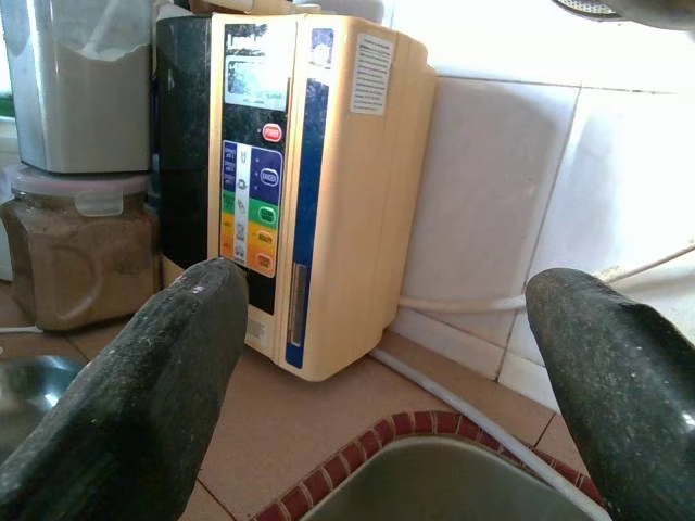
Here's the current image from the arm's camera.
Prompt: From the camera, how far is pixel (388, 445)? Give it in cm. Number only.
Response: 34.1

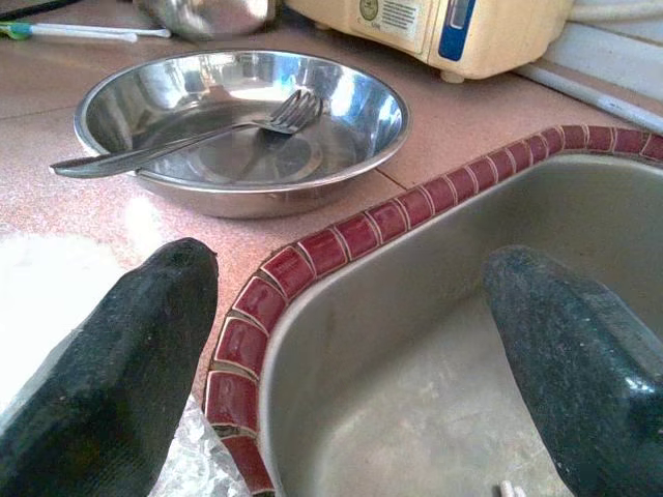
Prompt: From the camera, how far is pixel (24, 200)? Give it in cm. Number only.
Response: 20.6

